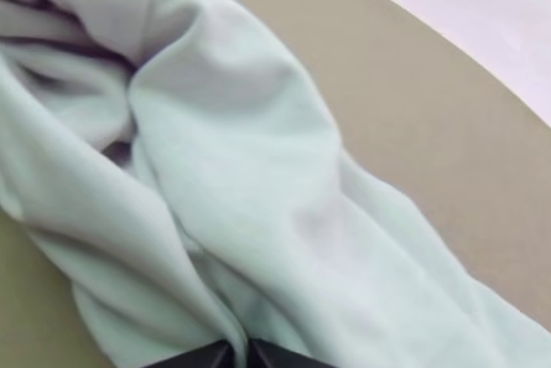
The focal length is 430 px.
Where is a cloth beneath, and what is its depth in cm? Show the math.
Pixel: (138, 107)
Endpoints: (112, 360), (342, 146)
Apparent span = √((342 − 112)² + (360 − 146)²) = 314 px
Physical span ≈ 9.3 cm
Distance = focal length × physical span / apparent span = 430 × 9.3 / 314 = 12.7 cm
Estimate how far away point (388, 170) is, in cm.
21.3
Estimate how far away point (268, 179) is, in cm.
11.9
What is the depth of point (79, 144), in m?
0.108
